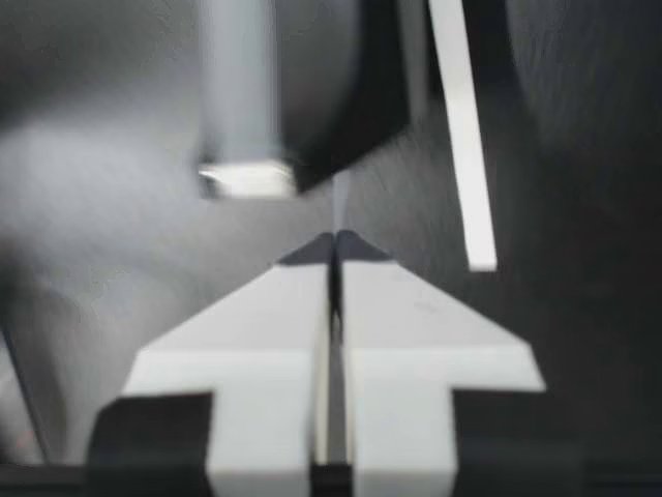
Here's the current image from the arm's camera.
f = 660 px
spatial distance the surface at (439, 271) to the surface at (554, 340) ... 4.1 cm
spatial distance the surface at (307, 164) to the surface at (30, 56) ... 20.7 cm
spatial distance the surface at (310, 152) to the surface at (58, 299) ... 24.8 cm
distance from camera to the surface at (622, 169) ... 17.1 cm
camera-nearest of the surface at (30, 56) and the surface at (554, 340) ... the surface at (554, 340)
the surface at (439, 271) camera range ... 21.4 cm
